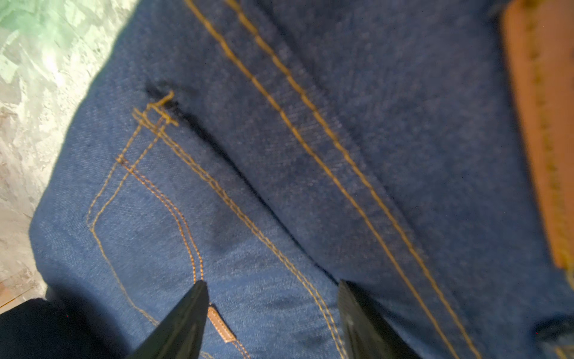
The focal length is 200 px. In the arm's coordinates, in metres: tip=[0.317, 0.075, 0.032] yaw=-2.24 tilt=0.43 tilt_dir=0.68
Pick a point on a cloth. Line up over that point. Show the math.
Cloth: pixel (326, 160)
Going straight down, the gripper lands at: (278, 276)
Error right in the picture: about 0.017 m
Error up in the picture: about 0.059 m
Picture right, in the arm's axes = (cos(yaw), sin(yaw)) = (cos(-2.24), sin(-2.24)) = (-0.620, -0.784)
Picture up, in the arm's axes = (-sin(yaw), cos(yaw)) = (0.784, -0.620)
Move = error right * picture right + error up * picture up = 0.017 * (-0.620, -0.784) + 0.059 * (0.784, -0.620) = (0.036, -0.050) m
Target = tip + move = (0.317, 0.075) + (0.036, -0.050) = (0.353, 0.025) m
Distance to move = sqrt(0.036^2 + (-0.050)^2) = 0.062 m
Already lined up (within 0.02 m)? 0.062 >= 0.02, so no
